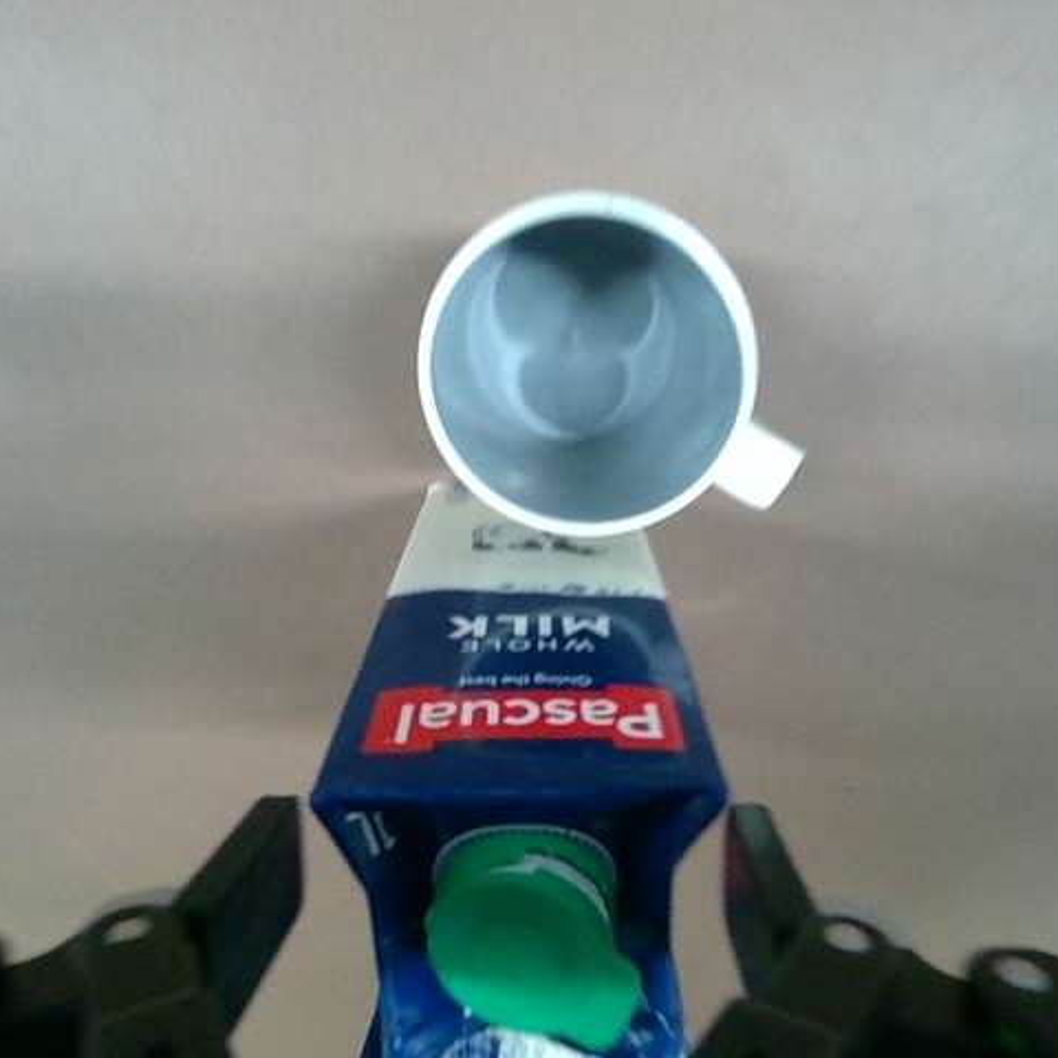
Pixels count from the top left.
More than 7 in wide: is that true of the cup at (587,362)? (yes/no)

No.

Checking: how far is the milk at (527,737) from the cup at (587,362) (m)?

About 0.170 m.

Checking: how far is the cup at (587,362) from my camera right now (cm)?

About 29.1 cm.

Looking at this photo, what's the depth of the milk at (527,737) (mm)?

About 150 mm.

